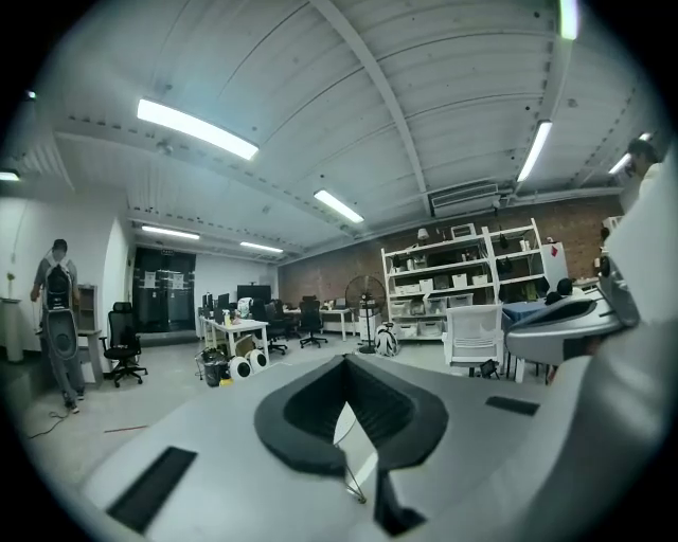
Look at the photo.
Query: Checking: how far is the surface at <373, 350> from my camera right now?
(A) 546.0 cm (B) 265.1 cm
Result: (B) 265.1 cm
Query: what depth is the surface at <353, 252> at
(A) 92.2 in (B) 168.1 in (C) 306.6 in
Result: (B) 168.1 in
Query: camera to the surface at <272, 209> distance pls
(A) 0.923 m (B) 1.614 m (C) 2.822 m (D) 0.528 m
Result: (C) 2.822 m
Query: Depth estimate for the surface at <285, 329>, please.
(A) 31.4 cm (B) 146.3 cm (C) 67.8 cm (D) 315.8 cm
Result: (D) 315.8 cm
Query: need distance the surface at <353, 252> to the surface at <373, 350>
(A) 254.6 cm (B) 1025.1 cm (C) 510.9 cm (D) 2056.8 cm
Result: (A) 254.6 cm
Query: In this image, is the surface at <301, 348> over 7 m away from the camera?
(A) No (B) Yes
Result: (A) No
